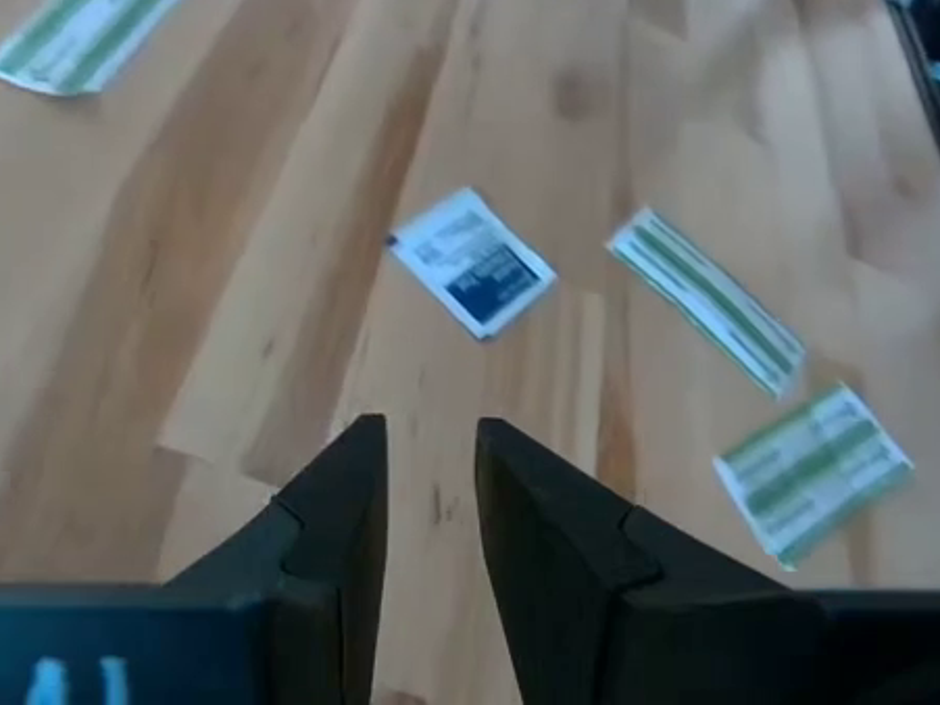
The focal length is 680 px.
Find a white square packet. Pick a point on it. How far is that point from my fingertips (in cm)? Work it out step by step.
Where the fingertips would meet: pixel (444, 453), depth ≈ 11.0 cm
White square packet: pixel (474, 261), depth ≈ 24.9 cm
Forward = object depth - fingertip depth = 24.9 - 11.0 = 13.9 cm
Right of the fingertips ≈ 2.4 cm
Down from the fingertips ≈ -4.6 cm
Distance = √(forward² + right² + down²) = √(13.9² + 2.4² + (-4.6)²) = 14.8 cm
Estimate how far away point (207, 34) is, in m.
0.263
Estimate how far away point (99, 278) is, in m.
0.199
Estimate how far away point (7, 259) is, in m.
0.193
